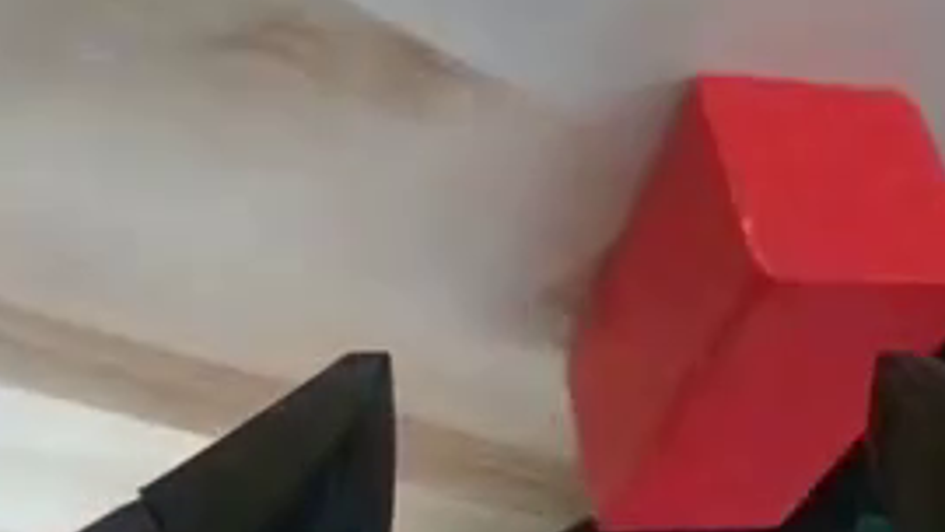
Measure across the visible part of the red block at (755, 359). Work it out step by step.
Actual size ~ 6.4 cm
Edges: (674, 529), (885, 91)
Size in the image = sqrt((885 - 674)**2 + (529 - 91)**2) = 486 px
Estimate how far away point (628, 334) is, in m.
0.15
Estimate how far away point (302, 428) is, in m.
0.09
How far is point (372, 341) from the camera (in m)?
0.17
